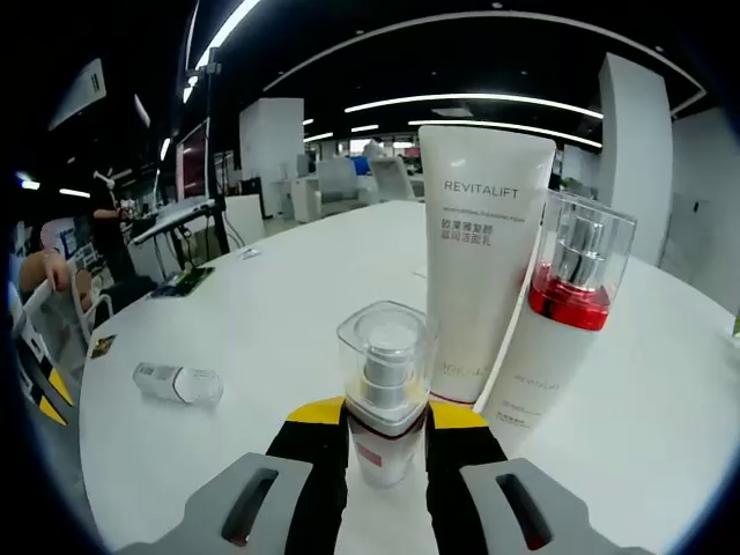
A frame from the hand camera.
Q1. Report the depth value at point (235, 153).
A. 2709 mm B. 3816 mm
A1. B

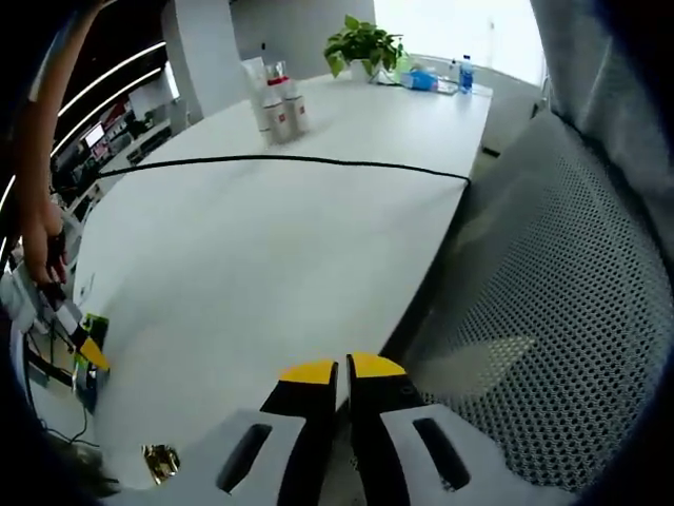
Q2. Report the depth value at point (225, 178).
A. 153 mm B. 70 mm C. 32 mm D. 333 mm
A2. D

